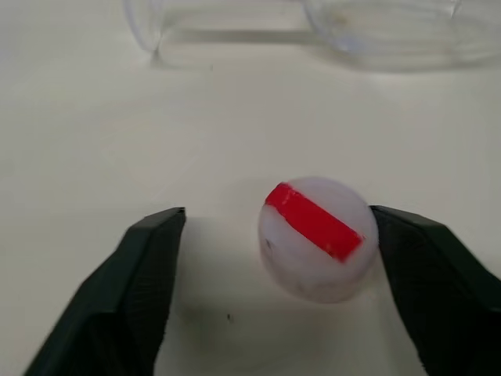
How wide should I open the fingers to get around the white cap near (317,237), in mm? Approximately 34 millimetres.
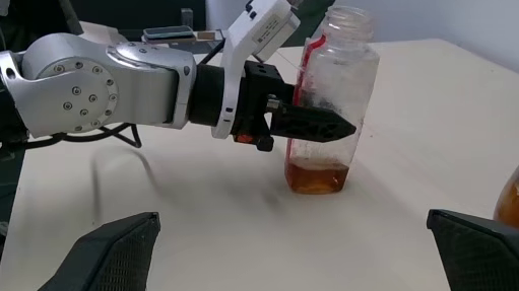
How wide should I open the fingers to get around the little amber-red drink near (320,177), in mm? Approximately 30 millimetres.
